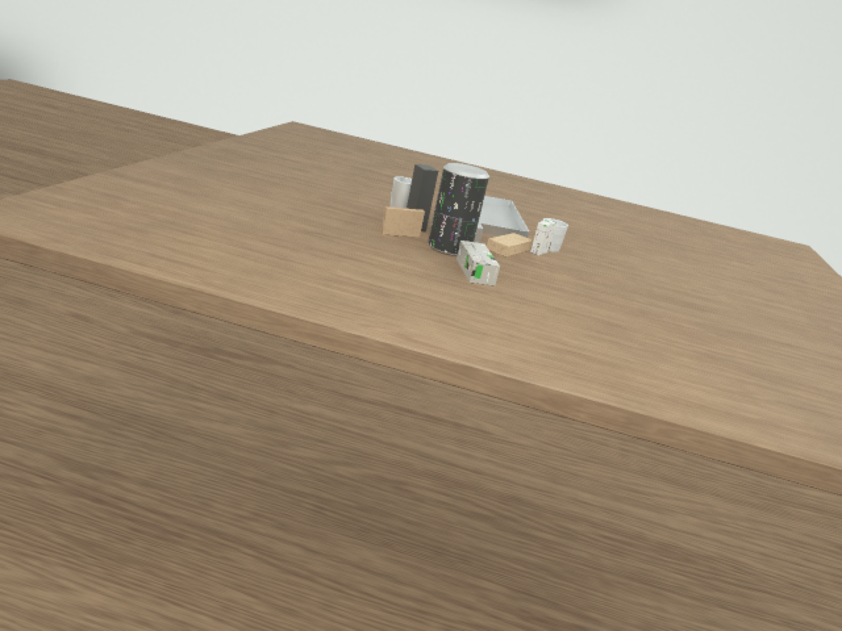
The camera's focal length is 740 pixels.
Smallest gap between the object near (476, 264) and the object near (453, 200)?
0.9 cm
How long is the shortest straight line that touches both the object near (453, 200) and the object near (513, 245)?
3.6 cm
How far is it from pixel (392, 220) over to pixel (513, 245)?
18.7 cm
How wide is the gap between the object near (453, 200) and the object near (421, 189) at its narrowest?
4.4 cm
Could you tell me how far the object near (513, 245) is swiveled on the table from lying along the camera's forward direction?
33 deg
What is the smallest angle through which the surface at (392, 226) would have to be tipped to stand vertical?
0 deg
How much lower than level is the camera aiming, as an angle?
22 deg
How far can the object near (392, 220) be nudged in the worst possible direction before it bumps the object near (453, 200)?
2.1 cm
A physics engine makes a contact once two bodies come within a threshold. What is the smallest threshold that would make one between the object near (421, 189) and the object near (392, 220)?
2.1 cm
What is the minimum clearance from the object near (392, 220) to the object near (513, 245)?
10.3 cm
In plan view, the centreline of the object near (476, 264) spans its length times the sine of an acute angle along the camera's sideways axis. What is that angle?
14 deg
